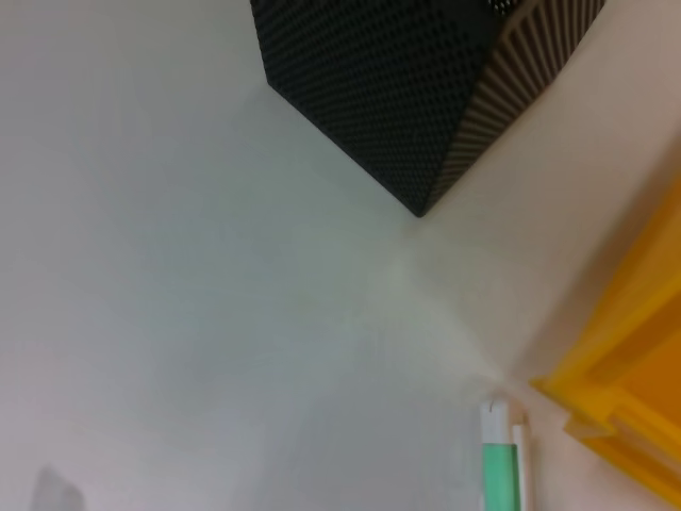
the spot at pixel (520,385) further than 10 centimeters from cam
Yes.
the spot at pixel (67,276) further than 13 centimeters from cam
Yes.
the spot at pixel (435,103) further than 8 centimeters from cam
Yes.
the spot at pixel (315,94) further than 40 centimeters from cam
No.
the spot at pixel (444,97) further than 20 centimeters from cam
No.
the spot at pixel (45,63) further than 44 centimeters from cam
No.
